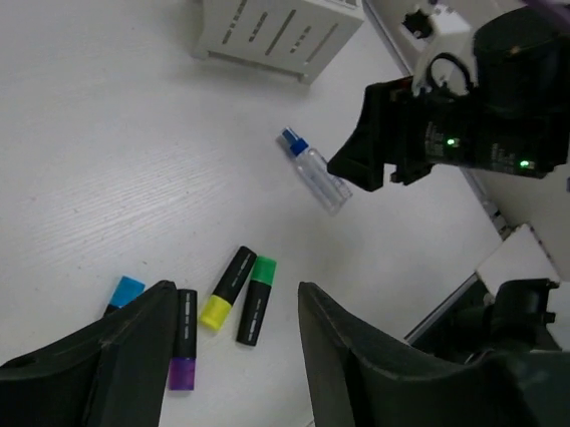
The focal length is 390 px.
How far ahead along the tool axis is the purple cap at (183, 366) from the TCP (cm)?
roughly 7.4 centimetres
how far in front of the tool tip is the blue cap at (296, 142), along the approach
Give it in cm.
roughly 36.0 centimetres
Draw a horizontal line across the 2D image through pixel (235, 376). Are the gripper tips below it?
no
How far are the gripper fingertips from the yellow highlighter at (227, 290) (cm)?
roughly 29.1 centimetres
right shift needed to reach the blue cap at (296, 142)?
yes
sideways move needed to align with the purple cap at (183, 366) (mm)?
left 63 millimetres
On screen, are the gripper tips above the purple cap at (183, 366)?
yes
